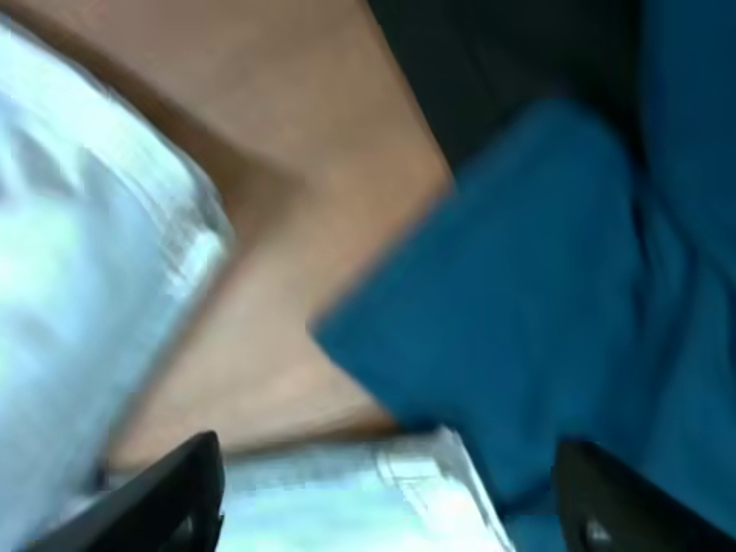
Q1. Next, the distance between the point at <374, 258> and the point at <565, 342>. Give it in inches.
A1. about 4in

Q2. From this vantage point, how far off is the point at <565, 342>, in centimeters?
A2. about 25cm

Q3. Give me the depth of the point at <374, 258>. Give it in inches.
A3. about 10in

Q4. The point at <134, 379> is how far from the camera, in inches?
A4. about 12in

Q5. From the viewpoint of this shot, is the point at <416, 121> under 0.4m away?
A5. yes

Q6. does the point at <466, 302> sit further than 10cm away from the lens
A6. yes

